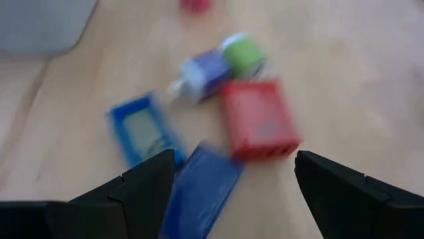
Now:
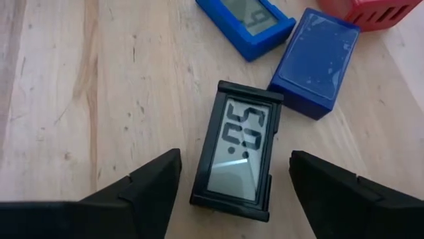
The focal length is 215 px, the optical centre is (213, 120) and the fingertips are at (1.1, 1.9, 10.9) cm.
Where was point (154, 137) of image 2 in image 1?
out of view
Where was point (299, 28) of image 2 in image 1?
[188, 163]
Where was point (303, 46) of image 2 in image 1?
[190, 179]
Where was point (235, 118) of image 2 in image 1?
out of view
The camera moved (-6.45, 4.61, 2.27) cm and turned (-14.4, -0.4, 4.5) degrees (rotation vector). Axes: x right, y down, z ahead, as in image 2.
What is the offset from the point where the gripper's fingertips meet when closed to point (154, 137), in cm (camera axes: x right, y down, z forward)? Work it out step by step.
Same point in image 1: out of view, so can't triangulate
Depth by eye ≈ 12.1 cm
Right of the camera = (x - centre x) * depth / focal length = (154 - 213) * 12.1 / 215 = -3.3 cm
Down from the camera = (y - centre y) * depth / focal length = (137 - 120) * 12.1 / 215 = 1.0 cm
Offset = (right, down, depth) - fingertips = (-3.3, 1.0, 12.1) - (1.1, 1.9, 10.9) = (-4.4, -0.9, 1.2) cm
Between the fingers? maybe
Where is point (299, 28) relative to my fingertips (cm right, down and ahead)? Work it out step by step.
Same point in image 1: (188, 163)
Lens distortion: small
Without the rotation = (188, 163) rotated by (14.4, 0.4, -4.5) degrees = (191, 110)
Parallax in x = 191 - 299 = -108 px
Pixels from centre = 191 - 213 = -22 px
Depth = (focal length * move right - pixels from centre * move ahead) / parallax = (215 * (-6.45) - (-22) * 2.27) / (-108) = (-1386.75 - (-49.94)) / (-108) = -1336.81 / (-108) = 12.4 cm
Right of the camera = (x - centre x) * depth / focal length = (299 - 213) * 12.4 / 215 = 5.0 cm
Down from the camera = (y - centre y) * depth / focal length = (28 - 120) * 12.4 / 215 = -5.3 cm
Offset = (right, down, depth) - fingertips = (5.0, -5.3, 12.4) - (1.1, 1.9, 10.9) = (3.9, -7.2, 1.5) cm
Between the fingers? no
